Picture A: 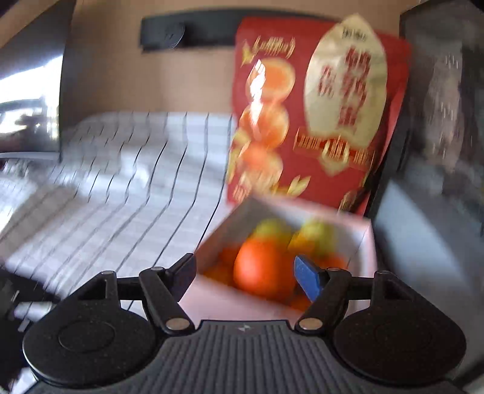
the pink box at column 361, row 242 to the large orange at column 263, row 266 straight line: 17.9cm
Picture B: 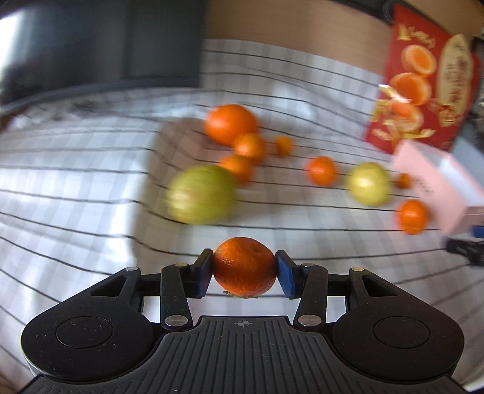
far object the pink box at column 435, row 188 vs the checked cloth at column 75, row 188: the pink box
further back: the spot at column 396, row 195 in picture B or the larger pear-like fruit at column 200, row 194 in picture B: the spot at column 396, row 195 in picture B
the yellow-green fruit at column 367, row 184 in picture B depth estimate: 25.7cm
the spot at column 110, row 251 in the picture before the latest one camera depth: 29.6cm
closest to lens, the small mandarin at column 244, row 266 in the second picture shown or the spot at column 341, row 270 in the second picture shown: the small mandarin at column 244, row 266 in the second picture shown
